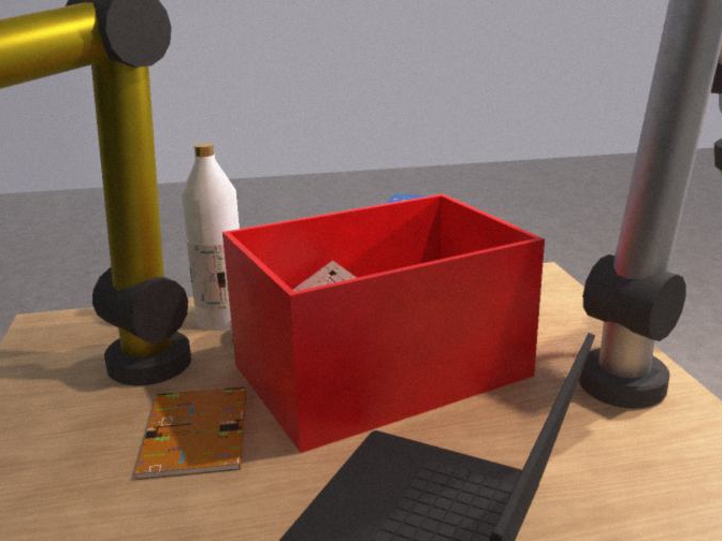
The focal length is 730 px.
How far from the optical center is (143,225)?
103.5cm

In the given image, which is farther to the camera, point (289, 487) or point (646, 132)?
point (646, 132)

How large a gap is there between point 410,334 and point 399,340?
18 millimetres

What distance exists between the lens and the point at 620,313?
3.167 feet

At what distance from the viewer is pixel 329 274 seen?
1099 millimetres

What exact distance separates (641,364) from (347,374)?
41.7 centimetres

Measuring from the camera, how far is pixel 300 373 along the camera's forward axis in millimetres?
885

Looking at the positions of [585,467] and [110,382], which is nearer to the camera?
[585,467]

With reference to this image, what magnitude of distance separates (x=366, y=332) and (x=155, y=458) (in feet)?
1.000

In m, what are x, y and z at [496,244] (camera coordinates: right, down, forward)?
(0.206, -0.040, 1.090)

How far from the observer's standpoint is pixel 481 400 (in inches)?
40.35

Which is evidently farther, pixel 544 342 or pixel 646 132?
pixel 544 342

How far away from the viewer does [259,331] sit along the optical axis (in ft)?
3.231

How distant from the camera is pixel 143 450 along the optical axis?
3.042 ft

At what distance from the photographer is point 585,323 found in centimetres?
124.1

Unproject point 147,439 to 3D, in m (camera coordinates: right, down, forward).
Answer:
(-0.275, 0.218, 0.948)

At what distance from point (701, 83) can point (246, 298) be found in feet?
2.143
